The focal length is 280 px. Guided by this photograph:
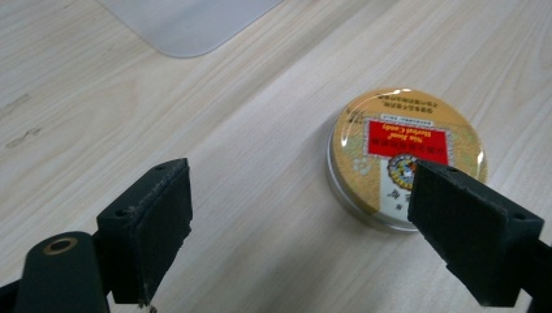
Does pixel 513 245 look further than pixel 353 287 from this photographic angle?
No

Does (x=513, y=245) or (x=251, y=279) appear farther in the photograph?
(x=251, y=279)

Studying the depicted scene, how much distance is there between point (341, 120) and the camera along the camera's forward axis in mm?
136

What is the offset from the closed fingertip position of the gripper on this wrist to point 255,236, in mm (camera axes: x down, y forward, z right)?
(31, 23, -19)

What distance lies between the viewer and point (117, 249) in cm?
6.2

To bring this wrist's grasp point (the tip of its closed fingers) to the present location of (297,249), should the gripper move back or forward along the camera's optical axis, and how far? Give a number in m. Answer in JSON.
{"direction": "forward", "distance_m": 0.021}

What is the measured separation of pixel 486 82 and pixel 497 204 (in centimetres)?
15.1

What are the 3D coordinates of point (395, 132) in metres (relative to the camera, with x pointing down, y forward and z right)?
(-0.012, 0.133, 0.056)

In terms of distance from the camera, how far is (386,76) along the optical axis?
7.02 inches

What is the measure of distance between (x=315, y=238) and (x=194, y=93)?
109 millimetres

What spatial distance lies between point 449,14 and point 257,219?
0.659 ft

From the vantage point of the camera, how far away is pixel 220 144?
157mm

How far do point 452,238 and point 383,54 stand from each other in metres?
0.144

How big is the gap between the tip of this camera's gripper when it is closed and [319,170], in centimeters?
4.0

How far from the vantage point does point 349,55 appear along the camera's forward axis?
0.185 m

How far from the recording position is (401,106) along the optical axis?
140mm

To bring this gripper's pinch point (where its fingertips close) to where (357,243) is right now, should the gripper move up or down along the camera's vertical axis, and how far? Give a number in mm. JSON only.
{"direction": "down", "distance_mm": 34}

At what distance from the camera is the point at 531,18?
20.2 centimetres

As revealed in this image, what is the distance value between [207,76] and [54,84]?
0.094 metres

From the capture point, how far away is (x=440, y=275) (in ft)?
0.427

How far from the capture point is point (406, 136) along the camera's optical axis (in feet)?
0.434

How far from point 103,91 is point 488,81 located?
241 millimetres

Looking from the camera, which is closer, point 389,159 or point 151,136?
point 389,159

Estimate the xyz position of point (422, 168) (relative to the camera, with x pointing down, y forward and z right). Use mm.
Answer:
(4, 88, 46)

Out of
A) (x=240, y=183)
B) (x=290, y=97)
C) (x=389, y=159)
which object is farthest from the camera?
(x=290, y=97)

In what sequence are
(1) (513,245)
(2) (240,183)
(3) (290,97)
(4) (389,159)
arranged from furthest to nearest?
(3) (290,97) > (2) (240,183) > (4) (389,159) > (1) (513,245)

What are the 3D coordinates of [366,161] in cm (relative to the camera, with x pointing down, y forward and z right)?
(0.2, 12.7, 4.1)
